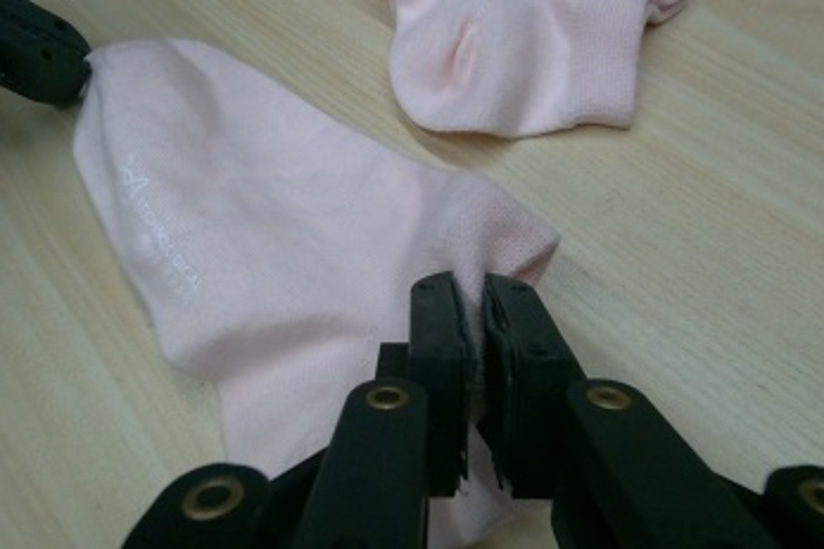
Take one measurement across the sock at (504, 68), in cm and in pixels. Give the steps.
Real size: about 6.7 cm
Endpoints: (390, 68), (635, 68)
Size in the image = 635 - 390 = 245 px
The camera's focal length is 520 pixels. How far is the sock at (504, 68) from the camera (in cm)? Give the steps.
Distance from the camera = focal length * real size / size in the image = 520 * 6.7 / 245 = 14.2 cm
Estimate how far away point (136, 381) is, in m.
0.133
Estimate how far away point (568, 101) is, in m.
0.139
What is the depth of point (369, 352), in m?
0.101
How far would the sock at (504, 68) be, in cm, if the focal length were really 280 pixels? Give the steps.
Distance from the camera = focal length * real size / size in the image = 280 * 6.7 / 245 = 7.7 cm
